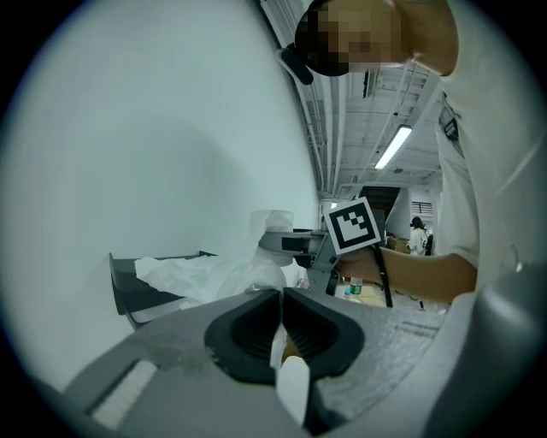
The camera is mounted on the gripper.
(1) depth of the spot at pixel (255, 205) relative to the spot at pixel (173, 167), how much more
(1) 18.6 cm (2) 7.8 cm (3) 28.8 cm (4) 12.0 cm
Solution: 3
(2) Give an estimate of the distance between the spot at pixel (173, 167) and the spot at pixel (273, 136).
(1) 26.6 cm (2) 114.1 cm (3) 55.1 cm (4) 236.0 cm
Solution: 3
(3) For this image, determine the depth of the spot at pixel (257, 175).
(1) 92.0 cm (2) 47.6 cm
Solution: 2
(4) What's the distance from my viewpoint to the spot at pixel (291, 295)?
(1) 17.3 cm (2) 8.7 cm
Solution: 2
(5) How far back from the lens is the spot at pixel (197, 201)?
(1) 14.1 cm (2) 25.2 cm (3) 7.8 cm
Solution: 2
